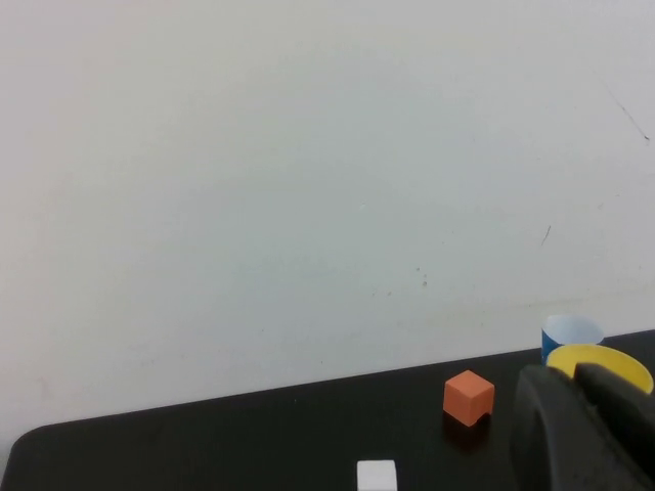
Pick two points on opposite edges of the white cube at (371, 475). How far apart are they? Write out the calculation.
Actual size ~ 3.2 cm
Edges: (357, 475), (395, 475)
Apparent size = 395 - 357 = 38 px
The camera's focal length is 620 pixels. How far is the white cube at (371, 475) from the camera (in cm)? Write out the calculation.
Depth = focal length * actual size / apparent size = 620 * 3.2 / 38 = 52.2 cm
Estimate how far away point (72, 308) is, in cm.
59.9
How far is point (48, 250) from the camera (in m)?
0.571
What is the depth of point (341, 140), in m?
0.611
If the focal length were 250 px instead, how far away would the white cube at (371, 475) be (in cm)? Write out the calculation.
Depth = focal length * actual size / apparent size = 250 * 3.2 / 38 = 21.1 cm
